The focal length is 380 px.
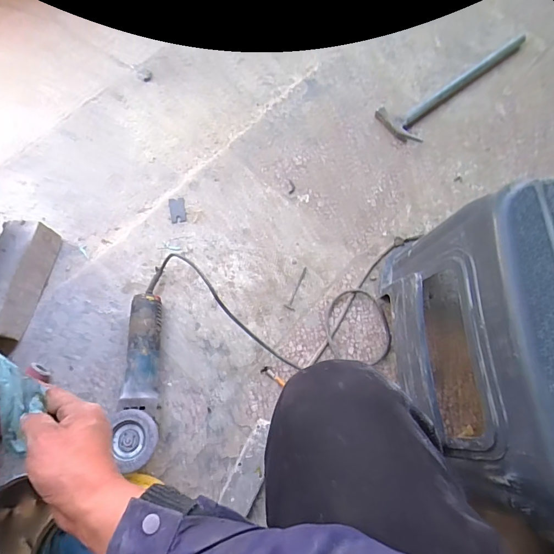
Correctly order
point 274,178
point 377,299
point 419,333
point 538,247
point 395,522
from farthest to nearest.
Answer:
1. point 274,178
2. point 377,299
3. point 419,333
4. point 538,247
5. point 395,522

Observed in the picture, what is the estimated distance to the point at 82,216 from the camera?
0.811 meters

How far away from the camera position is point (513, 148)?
92.0 cm

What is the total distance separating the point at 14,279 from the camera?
26.94 inches

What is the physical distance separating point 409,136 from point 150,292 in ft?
2.196

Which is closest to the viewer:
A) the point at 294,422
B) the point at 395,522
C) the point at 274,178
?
the point at 395,522

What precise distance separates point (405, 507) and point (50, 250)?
2.452 feet

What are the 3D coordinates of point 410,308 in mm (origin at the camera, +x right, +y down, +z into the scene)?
(218, 51, 624)

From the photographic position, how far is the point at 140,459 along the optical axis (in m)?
0.582

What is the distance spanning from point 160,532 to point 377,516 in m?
0.175

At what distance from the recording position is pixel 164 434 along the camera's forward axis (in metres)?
0.678

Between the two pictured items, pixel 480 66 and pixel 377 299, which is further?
pixel 480 66

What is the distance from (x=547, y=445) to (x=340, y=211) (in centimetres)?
55.5

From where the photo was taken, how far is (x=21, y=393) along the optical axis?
1.364ft

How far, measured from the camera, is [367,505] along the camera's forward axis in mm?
313

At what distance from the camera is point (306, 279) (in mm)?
776

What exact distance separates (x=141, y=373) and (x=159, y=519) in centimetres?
36.4

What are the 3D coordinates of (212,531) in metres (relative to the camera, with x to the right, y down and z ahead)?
(-0.053, 0.208, 0.313)

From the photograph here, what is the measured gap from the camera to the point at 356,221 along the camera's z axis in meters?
0.828

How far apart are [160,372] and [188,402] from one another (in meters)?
0.075

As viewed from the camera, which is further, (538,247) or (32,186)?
(32,186)

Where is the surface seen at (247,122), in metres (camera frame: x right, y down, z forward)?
(-0.070, -0.360, 0.894)

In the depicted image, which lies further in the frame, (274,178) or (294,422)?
(274,178)
